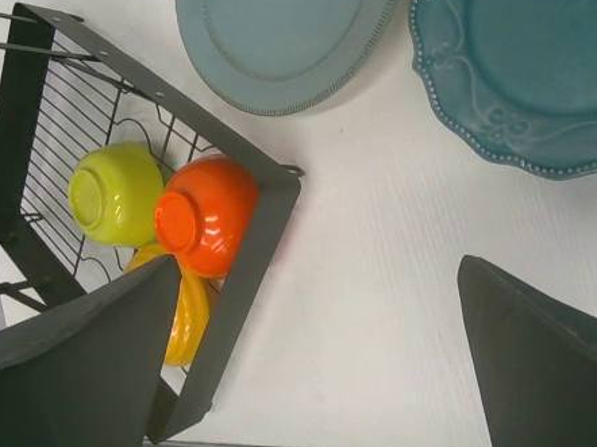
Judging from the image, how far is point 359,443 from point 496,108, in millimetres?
Approximately 294 mm
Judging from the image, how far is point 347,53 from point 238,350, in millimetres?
Approximately 305 mm
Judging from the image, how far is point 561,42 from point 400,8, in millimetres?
Approximately 115 mm
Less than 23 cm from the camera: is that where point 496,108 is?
No
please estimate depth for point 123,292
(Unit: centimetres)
Approximately 11.2 cm
